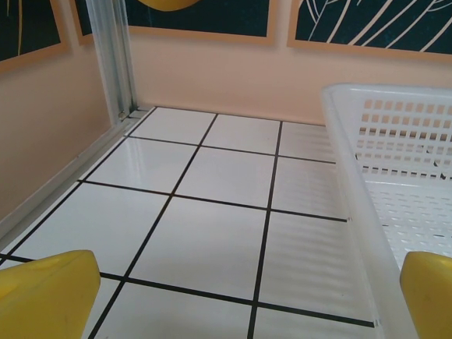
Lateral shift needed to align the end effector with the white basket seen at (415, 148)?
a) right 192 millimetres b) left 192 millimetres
a) right 192 millimetres

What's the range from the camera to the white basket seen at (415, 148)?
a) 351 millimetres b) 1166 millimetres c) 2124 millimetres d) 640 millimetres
a) 351 millimetres

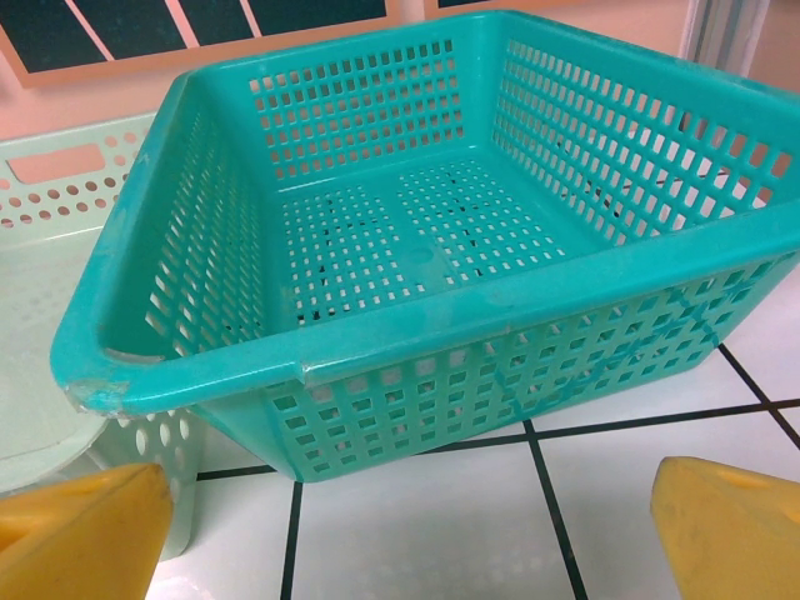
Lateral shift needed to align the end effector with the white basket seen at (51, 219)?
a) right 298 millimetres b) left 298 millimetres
b) left 298 millimetres

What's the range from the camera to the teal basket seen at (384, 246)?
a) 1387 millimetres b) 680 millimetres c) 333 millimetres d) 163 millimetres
c) 333 millimetres

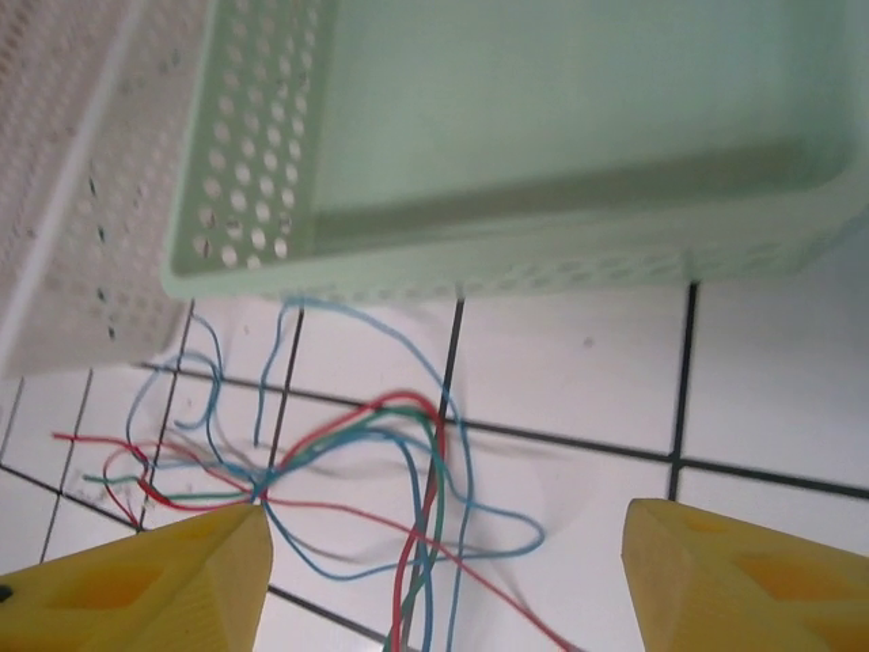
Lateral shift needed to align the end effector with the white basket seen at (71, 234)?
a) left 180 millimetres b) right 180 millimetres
a) left 180 millimetres

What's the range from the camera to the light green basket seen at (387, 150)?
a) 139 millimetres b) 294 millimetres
b) 294 millimetres

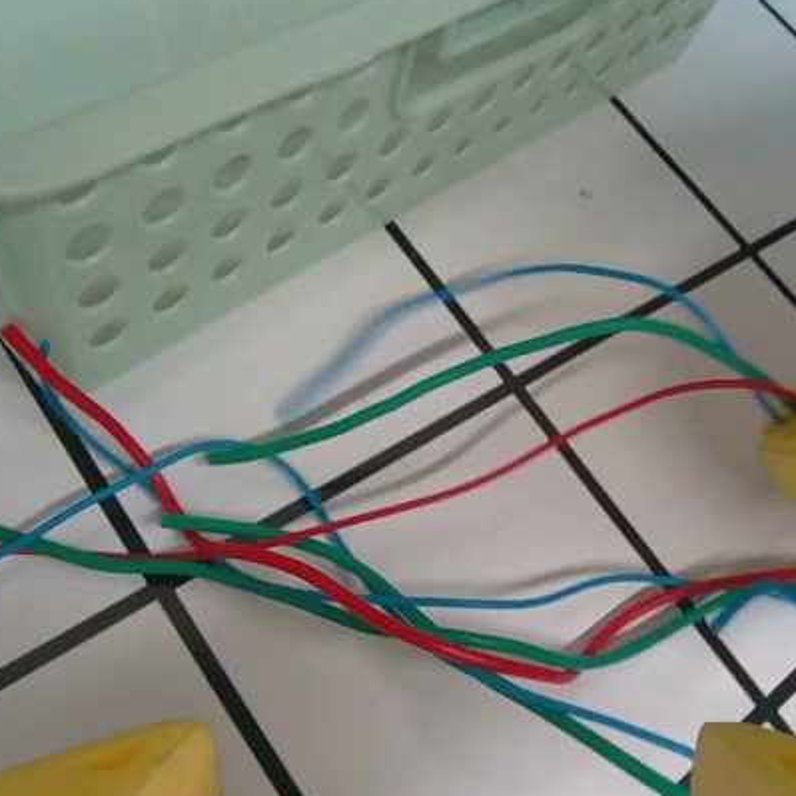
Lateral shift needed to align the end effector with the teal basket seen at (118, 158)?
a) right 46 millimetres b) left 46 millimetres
b) left 46 millimetres

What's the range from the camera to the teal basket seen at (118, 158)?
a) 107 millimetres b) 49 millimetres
a) 107 millimetres

